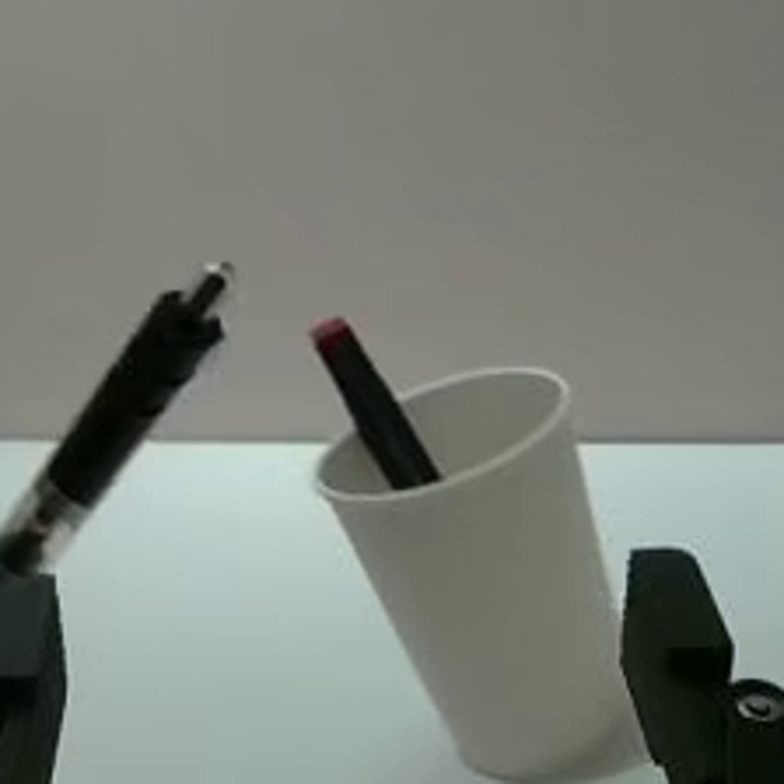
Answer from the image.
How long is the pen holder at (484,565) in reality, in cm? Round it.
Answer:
approximately 13 cm
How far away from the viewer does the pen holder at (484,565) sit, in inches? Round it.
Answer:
approximately 16 in
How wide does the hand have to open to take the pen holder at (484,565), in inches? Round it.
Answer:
approximately 3 in
